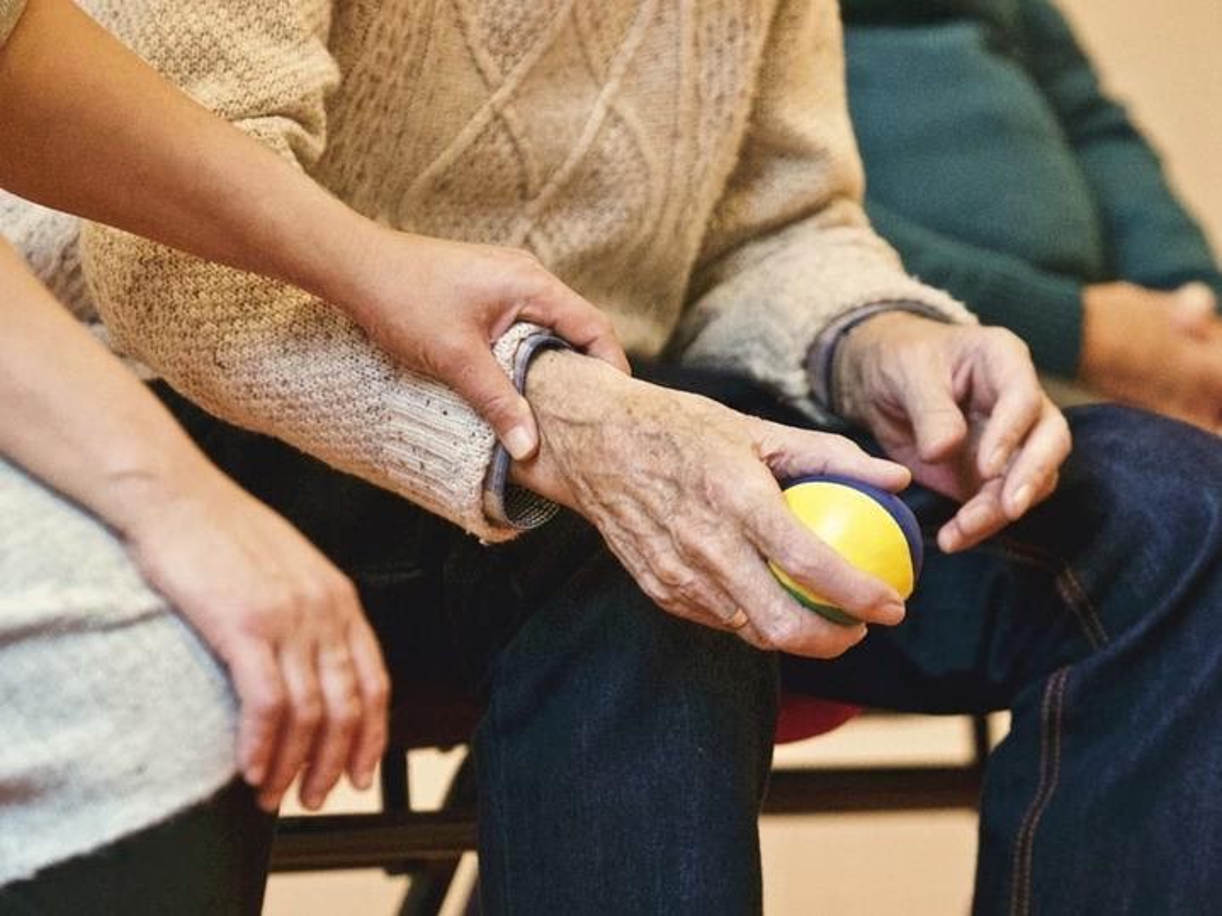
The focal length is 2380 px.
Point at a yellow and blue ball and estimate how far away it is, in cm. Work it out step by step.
Pixel: (855, 534)
Opposite edges: (786, 485), (916, 576)
Span in the image = sqrt((916 - 786)^2 + (576 - 485)^2) = 159 px
Actual span: about 6.5 cm
Distance from the camera = focal length * actual span / span in the image = 2380 * 6.5 / 159 = 97.3 cm
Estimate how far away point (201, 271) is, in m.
1.048
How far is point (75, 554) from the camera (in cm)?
84.3
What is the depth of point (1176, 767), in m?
1.088
